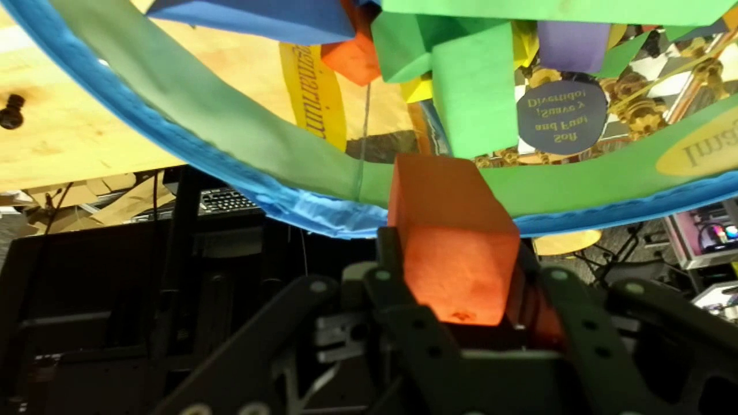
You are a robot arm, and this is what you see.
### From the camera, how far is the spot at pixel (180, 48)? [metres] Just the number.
0.189

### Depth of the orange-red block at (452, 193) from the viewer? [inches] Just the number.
6.7

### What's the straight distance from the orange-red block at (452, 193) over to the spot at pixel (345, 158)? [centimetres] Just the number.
10.2

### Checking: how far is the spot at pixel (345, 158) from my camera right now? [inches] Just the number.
10.1

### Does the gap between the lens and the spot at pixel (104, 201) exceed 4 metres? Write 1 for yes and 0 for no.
0

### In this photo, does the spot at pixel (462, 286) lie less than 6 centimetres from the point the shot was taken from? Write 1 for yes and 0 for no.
0

